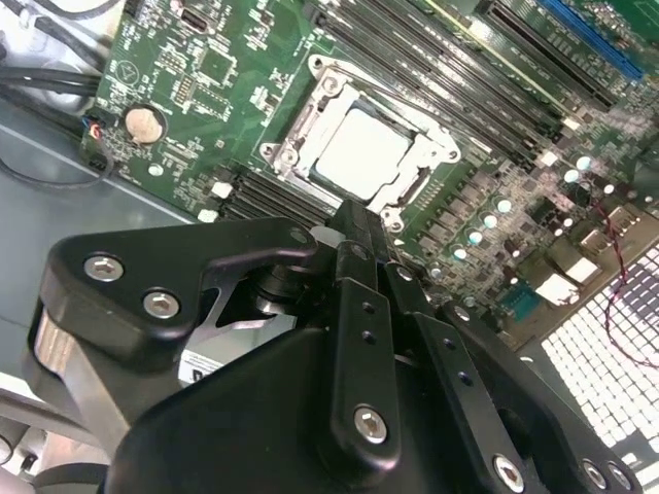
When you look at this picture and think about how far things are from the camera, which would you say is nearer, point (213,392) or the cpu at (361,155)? point (213,392)
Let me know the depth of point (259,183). about 251 mm
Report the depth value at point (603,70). about 221 mm
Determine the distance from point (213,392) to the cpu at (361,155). about 192 mm
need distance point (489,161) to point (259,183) about 141 mm
